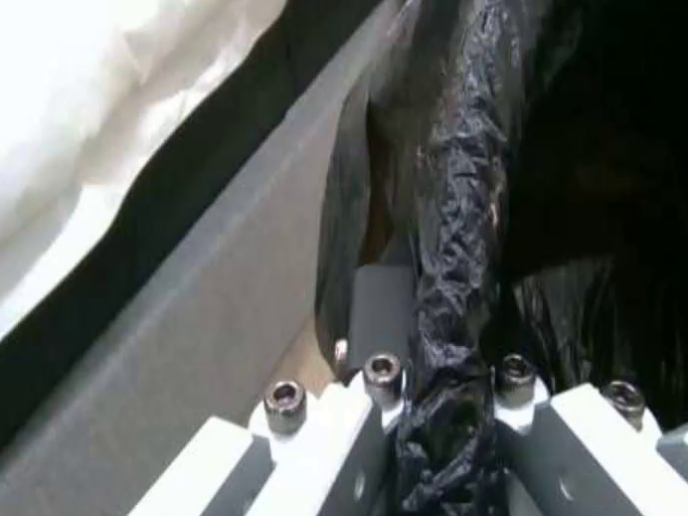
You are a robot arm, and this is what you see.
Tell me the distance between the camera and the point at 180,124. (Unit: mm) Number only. 426
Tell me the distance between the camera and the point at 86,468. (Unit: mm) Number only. 379
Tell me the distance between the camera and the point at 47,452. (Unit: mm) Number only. 351
